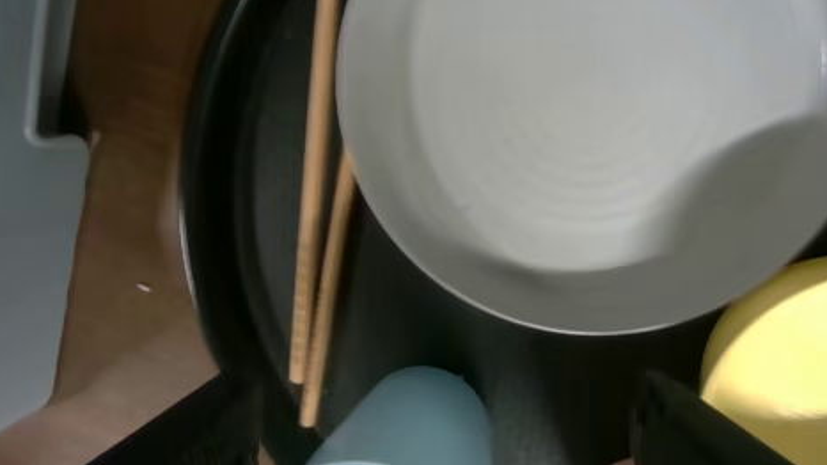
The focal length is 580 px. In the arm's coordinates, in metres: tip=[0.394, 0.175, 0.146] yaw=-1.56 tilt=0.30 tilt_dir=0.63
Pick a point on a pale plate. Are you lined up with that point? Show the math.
Pale plate: at (611, 57)
Where the gripper would land: (507, 206)
Gap right in the picture: about 0.038 m
Gap up in the picture: about 0.060 m
Picture right, in the arm's axes = (cos(yaw), sin(yaw)) = (cos(-1.56), sin(-1.56)) = (0.011, -1.000)
Picture up, in the arm's axes = (-sin(yaw), cos(yaw)) = (1.000, 0.011)
Move = gap right * picture right + gap up * picture up = 0.038 * (0.011, -1.000) + 0.060 * (1.000, 0.011) = (0.060, -0.037) m
New position = tip + move = (0.394, 0.175) + (0.060, -0.037) = (0.454, 0.138) m
Distance to move = sqrt(0.060^2 + (-0.037)^2) = 0.070 m
Lined up (within 0.02 m)? 0.070 >= 0.02, so no
